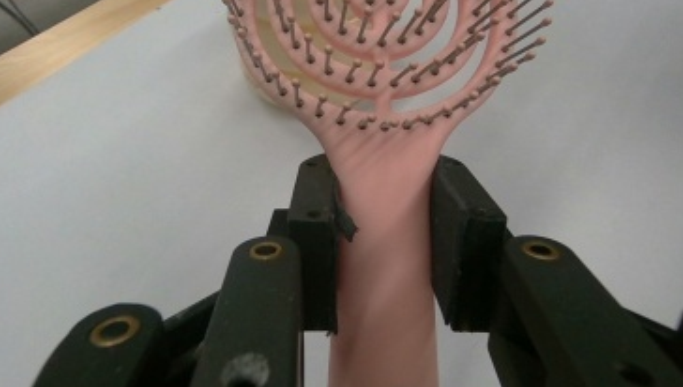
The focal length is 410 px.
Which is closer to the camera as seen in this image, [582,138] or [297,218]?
[297,218]

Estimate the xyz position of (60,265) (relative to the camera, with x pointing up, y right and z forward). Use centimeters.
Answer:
(-3.9, -15.3, 22.0)

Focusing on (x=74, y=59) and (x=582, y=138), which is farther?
(x=74, y=59)

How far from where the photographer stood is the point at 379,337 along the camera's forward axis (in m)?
0.09

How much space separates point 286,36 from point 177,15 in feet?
1.09

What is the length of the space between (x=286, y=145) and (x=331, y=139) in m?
0.17

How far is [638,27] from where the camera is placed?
31.0 centimetres

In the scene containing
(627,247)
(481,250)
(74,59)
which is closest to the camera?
(481,250)

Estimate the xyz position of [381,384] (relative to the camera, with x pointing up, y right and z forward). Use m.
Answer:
(-0.041, 0.009, 0.088)

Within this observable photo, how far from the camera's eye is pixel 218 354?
0.05 m

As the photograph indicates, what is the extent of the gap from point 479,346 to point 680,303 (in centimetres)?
10.0

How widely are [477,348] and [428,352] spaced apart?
0.11m

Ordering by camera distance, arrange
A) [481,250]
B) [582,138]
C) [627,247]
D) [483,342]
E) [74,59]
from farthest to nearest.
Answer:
1. [74,59]
2. [582,138]
3. [627,247]
4. [483,342]
5. [481,250]

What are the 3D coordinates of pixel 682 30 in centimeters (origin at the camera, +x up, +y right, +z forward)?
(12.3, 25.8, 30.5)

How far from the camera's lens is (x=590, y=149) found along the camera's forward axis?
0.25 m

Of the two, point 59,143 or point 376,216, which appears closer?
point 376,216

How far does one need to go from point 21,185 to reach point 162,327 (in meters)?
0.26

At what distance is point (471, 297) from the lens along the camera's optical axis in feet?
0.25

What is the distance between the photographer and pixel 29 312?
206mm

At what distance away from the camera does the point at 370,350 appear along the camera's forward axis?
0.09 m

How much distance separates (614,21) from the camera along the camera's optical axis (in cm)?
31.5

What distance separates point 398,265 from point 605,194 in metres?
0.19

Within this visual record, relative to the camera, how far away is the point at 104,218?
0.774 feet
